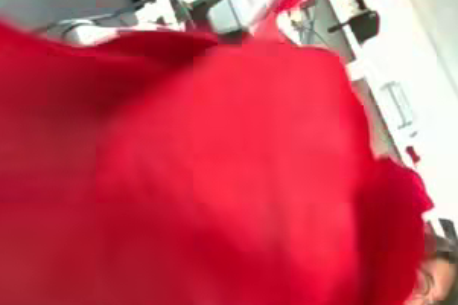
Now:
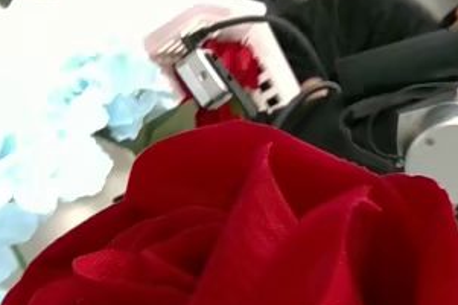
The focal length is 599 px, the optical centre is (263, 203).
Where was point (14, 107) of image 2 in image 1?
out of view
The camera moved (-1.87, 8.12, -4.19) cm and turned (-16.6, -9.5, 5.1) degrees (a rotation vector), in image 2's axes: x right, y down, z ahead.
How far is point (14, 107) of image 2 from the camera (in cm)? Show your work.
In image 1: out of view, so can't triangulate
Estimated depth ~ 33.7 cm
